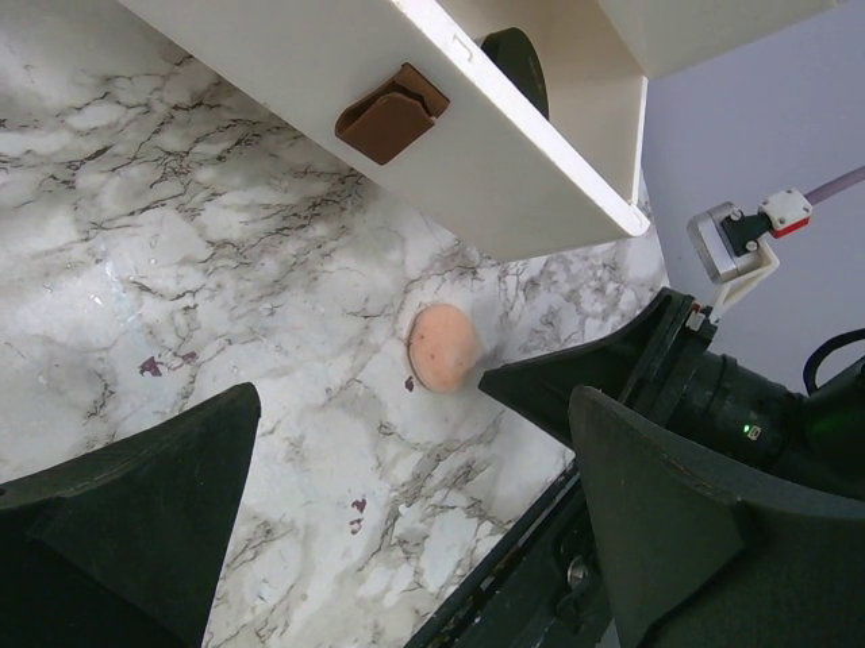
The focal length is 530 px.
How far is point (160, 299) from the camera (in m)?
0.236
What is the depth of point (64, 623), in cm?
7.3
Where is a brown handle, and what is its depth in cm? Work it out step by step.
Pixel: (380, 124)
Edge pixels: (372, 92), (411, 140)
Size in the image = √((411 - 372)² + (140 - 92)²) = 62 px
True size ≈ 2.0 cm
Depth = focal length × true size / size in the image = 530 × 2.0 / 62 = 17.1 cm
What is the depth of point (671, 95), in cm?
60.7
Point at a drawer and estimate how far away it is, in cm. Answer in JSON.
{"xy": [521, 182], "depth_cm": 20.9}
